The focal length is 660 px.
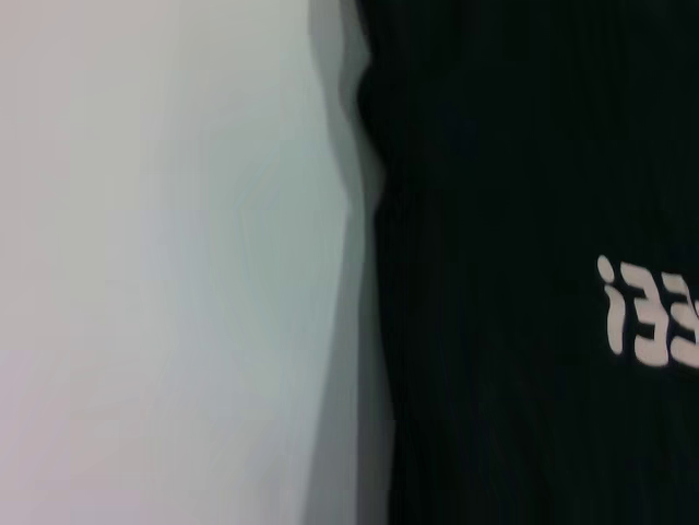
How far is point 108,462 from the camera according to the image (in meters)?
0.163

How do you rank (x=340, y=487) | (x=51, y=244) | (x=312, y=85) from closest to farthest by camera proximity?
1. (x=51, y=244)
2. (x=340, y=487)
3. (x=312, y=85)

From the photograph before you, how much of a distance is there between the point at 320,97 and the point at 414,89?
0.043 metres

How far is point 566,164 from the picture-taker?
34.5cm

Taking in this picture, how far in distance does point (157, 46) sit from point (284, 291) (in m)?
0.085

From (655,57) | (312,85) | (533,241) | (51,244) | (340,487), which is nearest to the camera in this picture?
(51,244)

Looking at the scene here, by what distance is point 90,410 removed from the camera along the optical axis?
0.536ft

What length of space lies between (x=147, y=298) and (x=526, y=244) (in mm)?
181

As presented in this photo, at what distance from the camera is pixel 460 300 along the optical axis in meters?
0.252

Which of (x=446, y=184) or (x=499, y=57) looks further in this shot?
(x=499, y=57)

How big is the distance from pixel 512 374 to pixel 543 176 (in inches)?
4.44

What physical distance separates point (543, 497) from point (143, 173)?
185mm

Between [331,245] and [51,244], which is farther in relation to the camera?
[331,245]

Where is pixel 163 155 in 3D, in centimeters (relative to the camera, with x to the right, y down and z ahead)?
(-5.3, -3.3, 19.7)

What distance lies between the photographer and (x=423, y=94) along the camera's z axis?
0.272 metres

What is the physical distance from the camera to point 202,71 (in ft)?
0.708

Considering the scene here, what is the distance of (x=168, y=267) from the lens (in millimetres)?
187

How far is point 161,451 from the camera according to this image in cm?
17.2

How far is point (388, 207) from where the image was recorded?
0.249 meters

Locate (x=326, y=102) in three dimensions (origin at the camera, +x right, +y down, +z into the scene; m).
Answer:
(-0.006, -0.062, 0.249)

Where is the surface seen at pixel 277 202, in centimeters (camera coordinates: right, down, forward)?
(-2.1, -2.1, 22.0)

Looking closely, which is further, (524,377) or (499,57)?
(499,57)

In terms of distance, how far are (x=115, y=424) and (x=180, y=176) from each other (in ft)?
0.243
